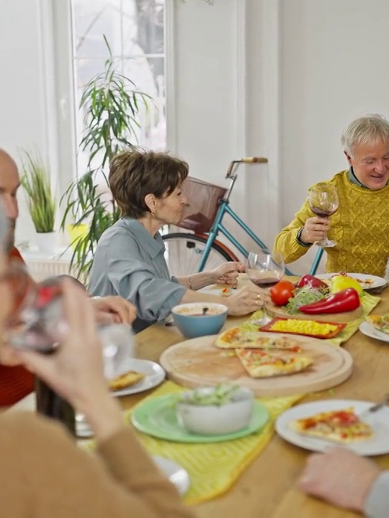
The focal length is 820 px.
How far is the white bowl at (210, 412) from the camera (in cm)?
149.3
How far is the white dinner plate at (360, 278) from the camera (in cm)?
290.8
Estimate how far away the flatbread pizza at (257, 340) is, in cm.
206.4
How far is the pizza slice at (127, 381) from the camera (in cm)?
178.6
